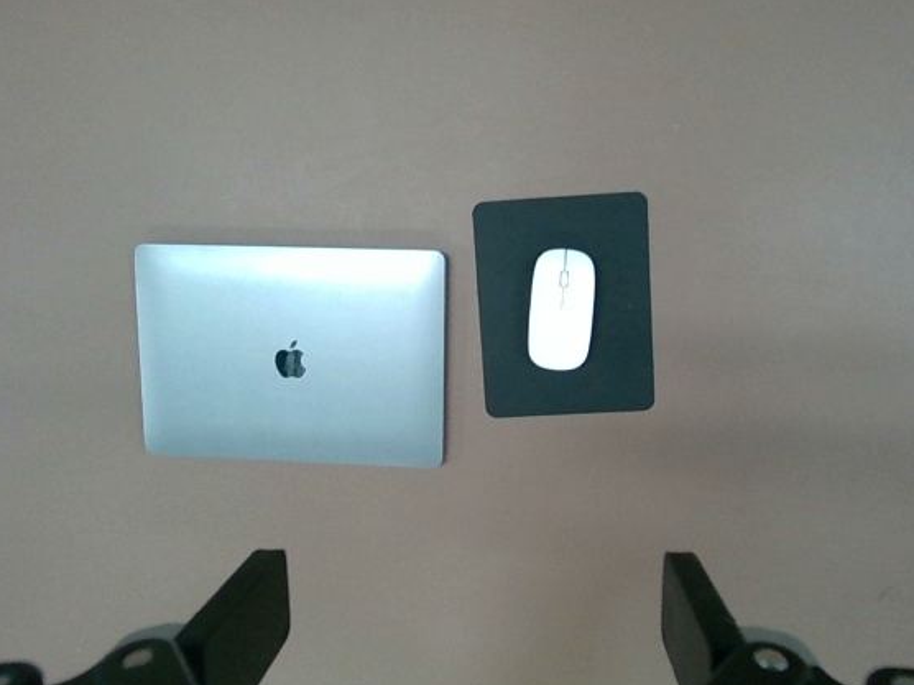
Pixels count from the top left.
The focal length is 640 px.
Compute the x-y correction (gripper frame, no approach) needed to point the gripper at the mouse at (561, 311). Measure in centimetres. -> Right 5.3 centimetres, then up 5.5 centimetres.
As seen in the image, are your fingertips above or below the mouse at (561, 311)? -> Below.
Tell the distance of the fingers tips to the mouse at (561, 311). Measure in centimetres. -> Approximately 44.1 centimetres.
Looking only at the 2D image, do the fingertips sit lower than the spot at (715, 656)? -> No.
